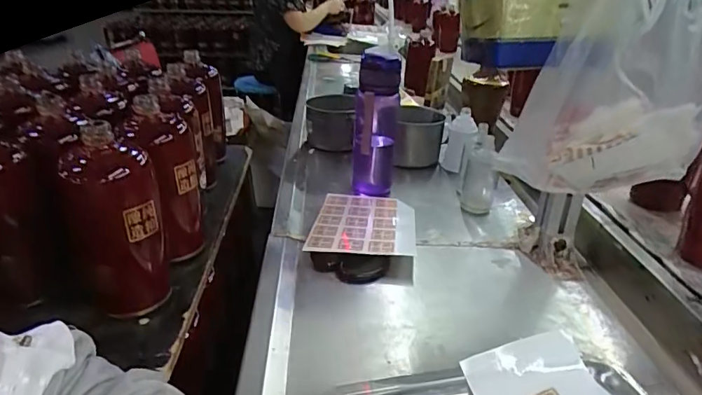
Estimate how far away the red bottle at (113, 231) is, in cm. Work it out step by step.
Edge pixels: (96, 121), (129, 317)
Real size ≈ 19.5 cm
Apparent size = √((129 − 96)² + (317 − 121)²) = 199 px
Focal length ≈ 480 px
Depth = focal length × real size / apparent size = 480 × 19.5 / 199 = 47.0 cm
